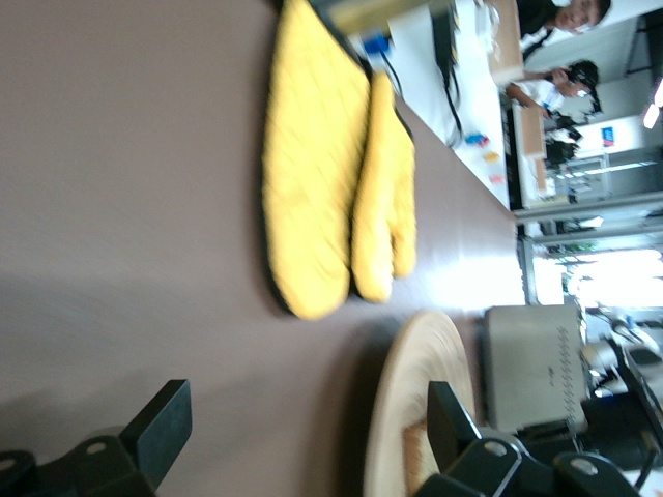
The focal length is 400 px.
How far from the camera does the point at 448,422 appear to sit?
0.396 ft

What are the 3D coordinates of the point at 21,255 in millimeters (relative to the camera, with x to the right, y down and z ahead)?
(-116, 1, 147)

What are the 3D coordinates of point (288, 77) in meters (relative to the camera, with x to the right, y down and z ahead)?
(-0.032, -0.121, 0.275)

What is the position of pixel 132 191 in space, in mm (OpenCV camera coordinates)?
(-95, -29, 187)

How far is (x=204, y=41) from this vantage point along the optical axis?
9.29 inches

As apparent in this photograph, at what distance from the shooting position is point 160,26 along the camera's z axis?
0.688ft

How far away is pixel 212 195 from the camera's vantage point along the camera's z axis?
0.754 ft

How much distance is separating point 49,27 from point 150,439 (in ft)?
0.547

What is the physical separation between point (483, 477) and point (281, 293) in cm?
19.5

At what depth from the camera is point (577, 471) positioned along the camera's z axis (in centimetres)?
9.4

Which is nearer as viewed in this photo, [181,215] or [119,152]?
[119,152]

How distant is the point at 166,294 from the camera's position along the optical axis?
19.8cm

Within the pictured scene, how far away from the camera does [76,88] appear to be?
0.170 metres

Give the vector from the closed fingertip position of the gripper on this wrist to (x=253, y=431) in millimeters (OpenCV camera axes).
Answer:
(-38, 44, 74)

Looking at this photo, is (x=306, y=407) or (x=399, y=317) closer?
(x=306, y=407)

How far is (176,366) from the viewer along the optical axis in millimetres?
199

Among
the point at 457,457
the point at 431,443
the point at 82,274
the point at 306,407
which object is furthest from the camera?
the point at 306,407

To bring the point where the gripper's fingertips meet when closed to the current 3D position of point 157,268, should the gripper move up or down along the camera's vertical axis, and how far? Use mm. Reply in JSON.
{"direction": "up", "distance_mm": 55}

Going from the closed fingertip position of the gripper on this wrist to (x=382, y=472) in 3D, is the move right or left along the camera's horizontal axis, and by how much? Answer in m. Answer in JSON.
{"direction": "right", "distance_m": 0.049}

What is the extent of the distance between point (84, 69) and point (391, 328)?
34.0cm

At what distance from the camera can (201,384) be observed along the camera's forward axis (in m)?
0.210

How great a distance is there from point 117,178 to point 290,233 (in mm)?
108

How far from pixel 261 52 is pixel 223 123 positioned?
75 millimetres

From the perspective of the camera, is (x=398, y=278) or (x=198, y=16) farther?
(x=398, y=278)

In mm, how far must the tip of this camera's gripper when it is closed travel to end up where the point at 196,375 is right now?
76

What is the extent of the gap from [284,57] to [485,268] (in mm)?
739

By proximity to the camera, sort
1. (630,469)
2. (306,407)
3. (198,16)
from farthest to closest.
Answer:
(630,469)
(306,407)
(198,16)
